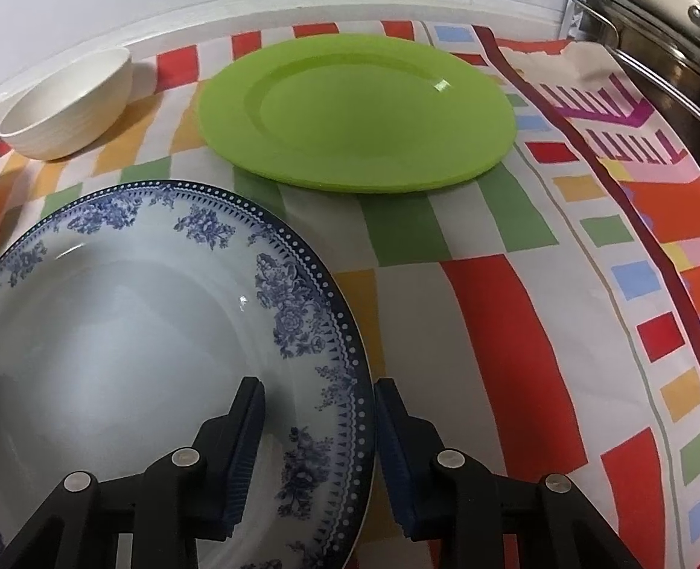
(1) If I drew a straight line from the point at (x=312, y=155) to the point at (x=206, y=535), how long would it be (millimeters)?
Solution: 184
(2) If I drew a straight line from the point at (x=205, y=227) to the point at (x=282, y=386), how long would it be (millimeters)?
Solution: 70
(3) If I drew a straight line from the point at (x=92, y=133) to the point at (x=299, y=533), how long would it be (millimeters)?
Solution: 276
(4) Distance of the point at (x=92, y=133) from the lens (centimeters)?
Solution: 20.5
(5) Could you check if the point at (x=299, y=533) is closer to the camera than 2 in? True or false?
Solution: false
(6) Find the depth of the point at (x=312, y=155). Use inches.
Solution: 7.7
